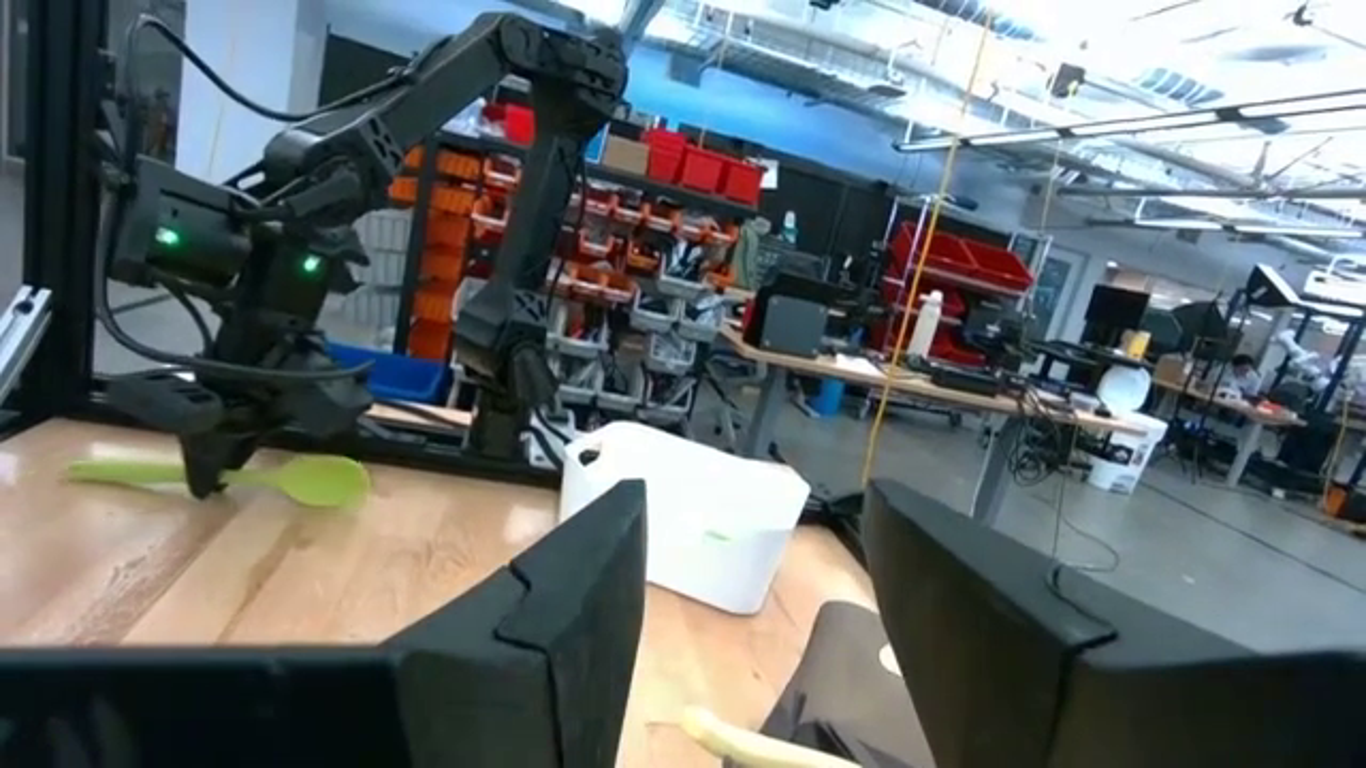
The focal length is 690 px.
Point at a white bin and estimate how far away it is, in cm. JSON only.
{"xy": [722, 500], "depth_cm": 64.5}
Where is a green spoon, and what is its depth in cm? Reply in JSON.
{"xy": [325, 481], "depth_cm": 57.3}
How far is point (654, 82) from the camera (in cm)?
488.9
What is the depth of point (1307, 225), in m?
5.01
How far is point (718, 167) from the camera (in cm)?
228.8
